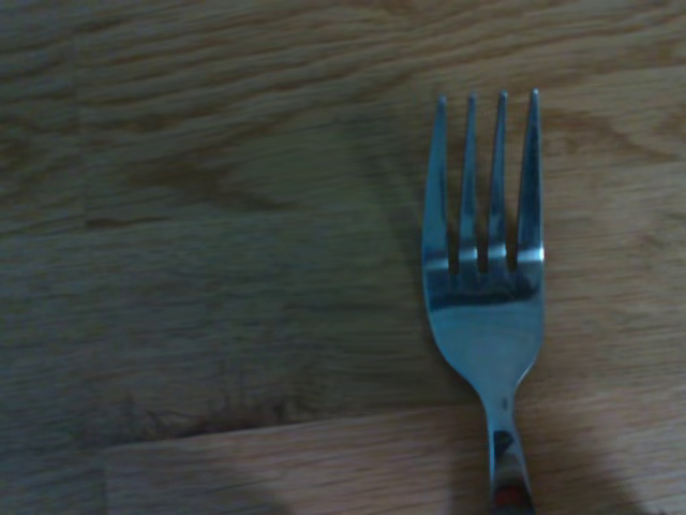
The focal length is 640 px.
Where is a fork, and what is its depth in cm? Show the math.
Pixel: (485, 313)
Endpoints: (426, 302), (543, 302)
Apparent size = 543 − 426 = 117 px
Real size ≈ 2.6 cm
Depth = focal length × real size ÷ apparent size = 640 × 2.6 ÷ 117 = 14.2 cm
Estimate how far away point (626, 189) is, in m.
0.154
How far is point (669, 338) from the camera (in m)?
0.150
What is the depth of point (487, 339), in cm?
14.4
